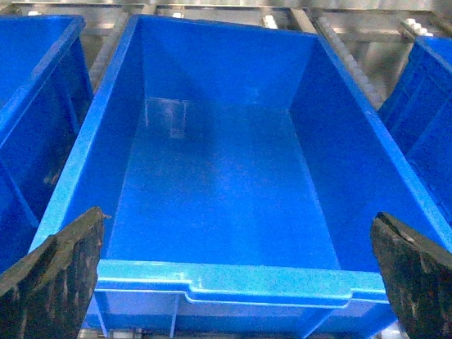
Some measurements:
How far in front of the tool tip does the empty single-rimmed bin at (220, 281) sit along the gripper's axis, ignoring sideways offset?
1) 66 millimetres 2) 35 millimetres
1

